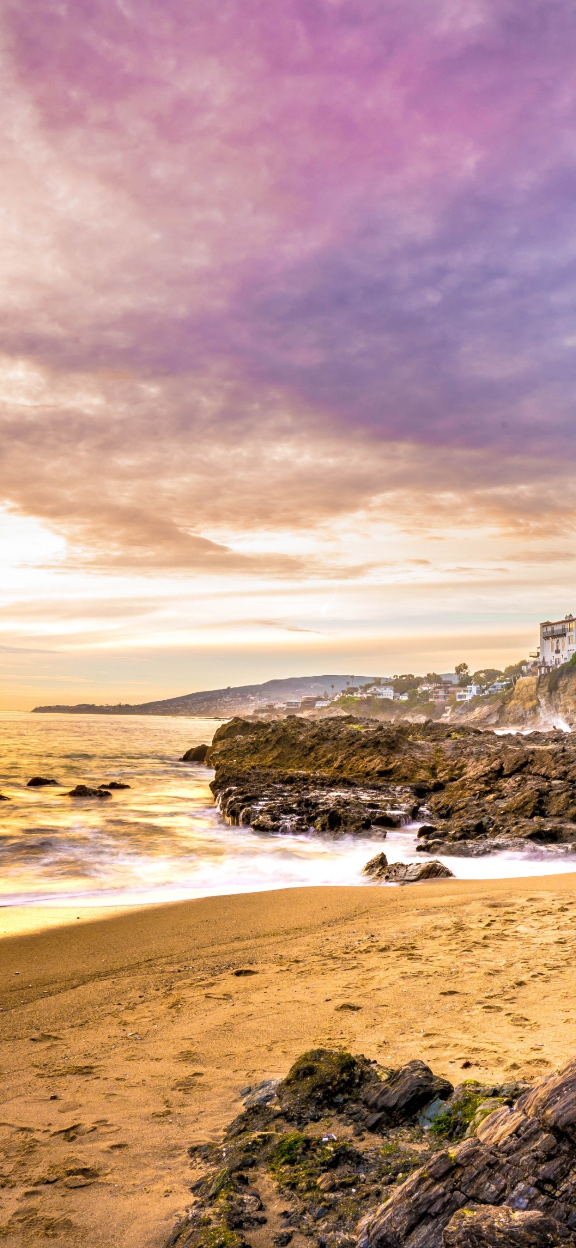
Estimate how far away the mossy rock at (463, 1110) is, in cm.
332.4
